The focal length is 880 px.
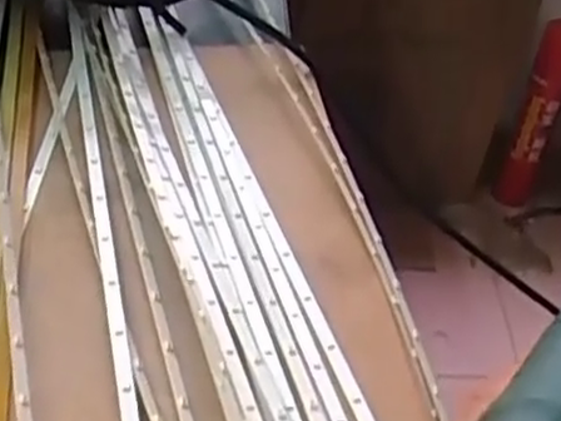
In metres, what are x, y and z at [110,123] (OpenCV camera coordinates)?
(-0.082, -0.042, 0.421)

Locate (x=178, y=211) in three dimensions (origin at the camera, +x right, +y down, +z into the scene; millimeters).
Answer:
(-45, 0, 384)

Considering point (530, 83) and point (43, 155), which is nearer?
point (43, 155)

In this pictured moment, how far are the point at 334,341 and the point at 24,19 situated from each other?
248mm

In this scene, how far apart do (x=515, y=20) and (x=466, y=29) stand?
6.7 centimetres

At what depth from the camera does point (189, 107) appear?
1.432ft

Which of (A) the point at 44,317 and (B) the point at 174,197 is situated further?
(B) the point at 174,197

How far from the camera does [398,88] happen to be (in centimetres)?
116.5

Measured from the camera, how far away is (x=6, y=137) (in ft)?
1.318

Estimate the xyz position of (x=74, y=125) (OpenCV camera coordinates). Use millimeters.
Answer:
(-99, -41, 419)

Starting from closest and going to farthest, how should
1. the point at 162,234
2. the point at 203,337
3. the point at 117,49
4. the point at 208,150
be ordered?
the point at 203,337
the point at 162,234
the point at 208,150
the point at 117,49

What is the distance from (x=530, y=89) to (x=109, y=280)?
914 mm

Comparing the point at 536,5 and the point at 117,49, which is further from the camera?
the point at 536,5

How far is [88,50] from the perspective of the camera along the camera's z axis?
45.3 cm

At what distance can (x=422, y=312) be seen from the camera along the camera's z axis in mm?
1268

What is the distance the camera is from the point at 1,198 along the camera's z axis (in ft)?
1.234

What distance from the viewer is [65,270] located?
364 mm

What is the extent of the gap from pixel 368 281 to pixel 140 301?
97mm

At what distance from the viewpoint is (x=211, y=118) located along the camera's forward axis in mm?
433

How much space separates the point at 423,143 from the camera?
125.6 centimetres

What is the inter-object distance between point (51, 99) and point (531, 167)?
3.222 ft

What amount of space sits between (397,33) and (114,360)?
80.5cm

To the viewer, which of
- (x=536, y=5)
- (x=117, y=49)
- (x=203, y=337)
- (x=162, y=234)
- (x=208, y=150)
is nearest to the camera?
(x=203, y=337)
